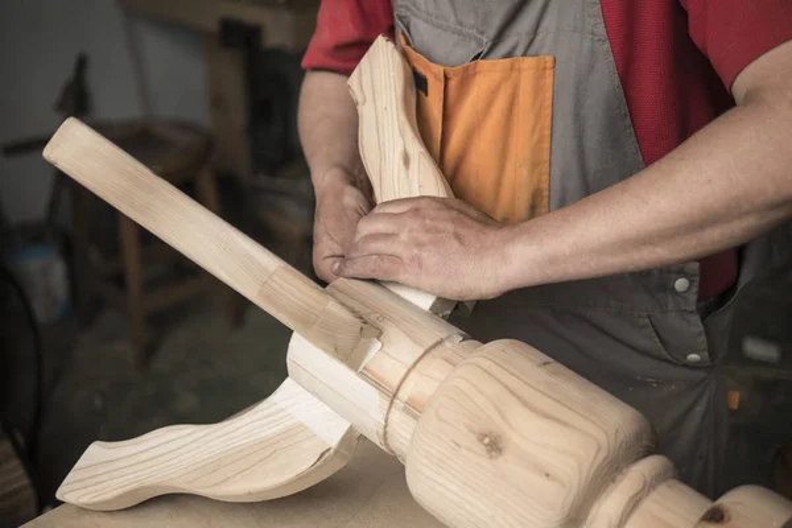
<question>Can you tell how much farther the camera is from the wooden stool at pixel (170, 165) than from the long wooden rod at pixel (207, 239)?</question>
<answer>3.7 feet.</answer>
<question>I'd like to know the distance between the orange pocket at pixel (490, 131) and the long wooden rod at pixel (207, 239).</question>
<answer>0.9 feet.</answer>
<question>Is the curved wooden piece at pixel (218, 456) less than 7 feet away from where the picture was taken? (yes/no)</question>
<answer>Yes.</answer>
<question>Give the depth of the orange pocket at pixel (490, 131) relative to the camera.</question>
<answer>3.4 feet.</answer>
<question>distance from camera to point (757, 442)?</question>
<answer>6.6 feet.</answer>
